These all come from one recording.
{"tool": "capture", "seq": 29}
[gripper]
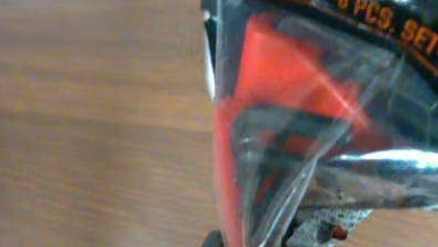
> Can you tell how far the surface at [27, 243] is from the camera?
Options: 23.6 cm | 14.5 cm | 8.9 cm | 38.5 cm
38.5 cm
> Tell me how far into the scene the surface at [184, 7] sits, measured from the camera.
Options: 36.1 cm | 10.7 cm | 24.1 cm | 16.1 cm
36.1 cm
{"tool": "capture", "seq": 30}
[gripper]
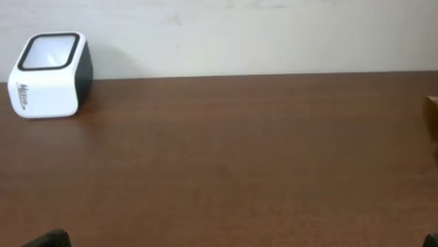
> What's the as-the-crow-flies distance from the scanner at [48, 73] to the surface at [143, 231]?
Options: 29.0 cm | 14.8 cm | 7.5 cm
29.0 cm
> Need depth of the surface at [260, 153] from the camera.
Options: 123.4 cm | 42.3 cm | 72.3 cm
42.3 cm
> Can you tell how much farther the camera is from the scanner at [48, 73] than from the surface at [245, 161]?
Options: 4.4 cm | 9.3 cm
9.3 cm
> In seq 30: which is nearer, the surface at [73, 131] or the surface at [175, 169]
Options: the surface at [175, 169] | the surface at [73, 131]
the surface at [175, 169]
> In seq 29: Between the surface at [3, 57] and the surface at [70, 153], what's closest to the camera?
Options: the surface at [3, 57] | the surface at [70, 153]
the surface at [70, 153]
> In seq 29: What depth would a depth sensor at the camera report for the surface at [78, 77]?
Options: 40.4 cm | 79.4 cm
40.4 cm
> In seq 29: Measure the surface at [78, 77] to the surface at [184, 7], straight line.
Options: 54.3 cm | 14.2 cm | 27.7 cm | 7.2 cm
14.2 cm
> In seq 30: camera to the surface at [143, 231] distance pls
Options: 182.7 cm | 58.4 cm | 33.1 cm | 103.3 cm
33.1 cm
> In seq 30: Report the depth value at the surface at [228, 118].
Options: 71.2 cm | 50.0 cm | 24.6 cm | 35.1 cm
50.0 cm
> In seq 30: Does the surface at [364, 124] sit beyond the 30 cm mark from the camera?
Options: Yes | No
Yes
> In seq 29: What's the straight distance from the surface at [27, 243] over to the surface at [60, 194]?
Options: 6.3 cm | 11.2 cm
6.3 cm
